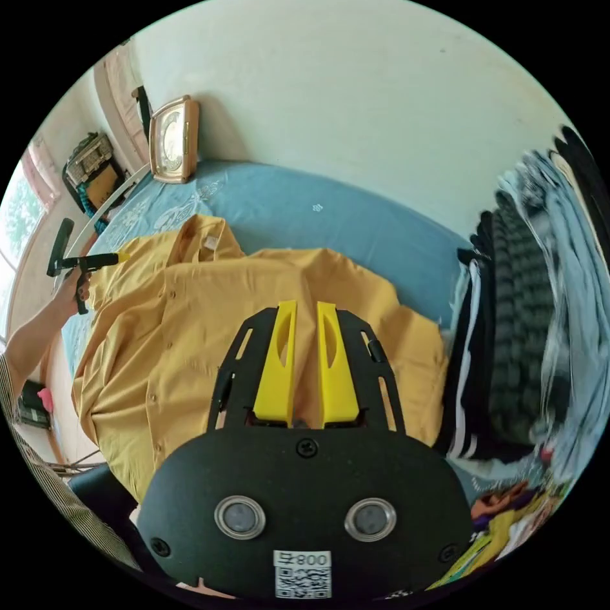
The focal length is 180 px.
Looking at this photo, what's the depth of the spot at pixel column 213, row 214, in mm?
About 426 millimetres.
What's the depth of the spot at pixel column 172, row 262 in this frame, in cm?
About 33.7 centimetres.
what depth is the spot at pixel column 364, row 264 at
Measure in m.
About 0.340 metres.
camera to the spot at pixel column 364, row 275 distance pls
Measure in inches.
About 12.2 inches.
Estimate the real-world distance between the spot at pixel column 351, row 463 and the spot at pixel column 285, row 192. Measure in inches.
About 21.1 inches.
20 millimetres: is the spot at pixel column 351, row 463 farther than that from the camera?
Yes.
